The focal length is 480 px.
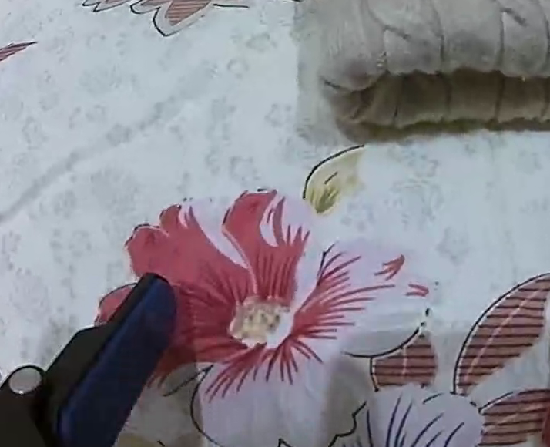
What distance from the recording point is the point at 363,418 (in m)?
0.10

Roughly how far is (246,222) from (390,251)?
0.04 m

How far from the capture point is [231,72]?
13.6cm

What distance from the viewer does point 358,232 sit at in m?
0.11

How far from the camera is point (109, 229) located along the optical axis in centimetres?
12.5

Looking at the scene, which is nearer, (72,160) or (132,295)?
(132,295)

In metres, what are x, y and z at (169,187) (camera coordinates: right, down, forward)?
(-0.029, -0.009, 0.126)

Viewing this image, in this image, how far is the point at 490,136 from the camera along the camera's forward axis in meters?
0.12

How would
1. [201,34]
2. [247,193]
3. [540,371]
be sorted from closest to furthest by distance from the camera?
[540,371], [247,193], [201,34]

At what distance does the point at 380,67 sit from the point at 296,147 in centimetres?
3.2

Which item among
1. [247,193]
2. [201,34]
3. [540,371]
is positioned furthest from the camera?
[201,34]

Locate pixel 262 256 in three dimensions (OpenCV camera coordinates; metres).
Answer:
(-0.003, 0.008, 0.116)

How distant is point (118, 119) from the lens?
137 millimetres

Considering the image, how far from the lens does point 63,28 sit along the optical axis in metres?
0.16

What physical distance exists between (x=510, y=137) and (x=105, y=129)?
0.385ft

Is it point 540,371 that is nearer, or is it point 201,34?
point 540,371

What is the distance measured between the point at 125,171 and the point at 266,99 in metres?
0.04

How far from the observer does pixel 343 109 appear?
11.9 centimetres

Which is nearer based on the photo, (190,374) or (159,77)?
(190,374)

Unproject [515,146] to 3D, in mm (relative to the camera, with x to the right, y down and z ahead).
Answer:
(63, -19, 113)

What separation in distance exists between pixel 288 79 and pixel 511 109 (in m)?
0.06

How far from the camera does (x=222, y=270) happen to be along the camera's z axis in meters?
0.12

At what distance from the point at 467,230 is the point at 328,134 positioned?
0.04 meters
